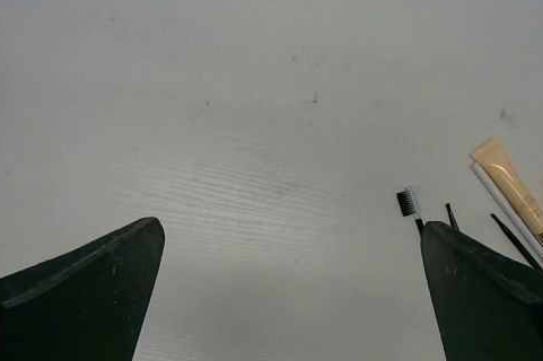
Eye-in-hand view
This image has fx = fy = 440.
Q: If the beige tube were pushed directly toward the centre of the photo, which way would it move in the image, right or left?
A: left
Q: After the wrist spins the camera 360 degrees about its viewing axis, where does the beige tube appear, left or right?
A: right
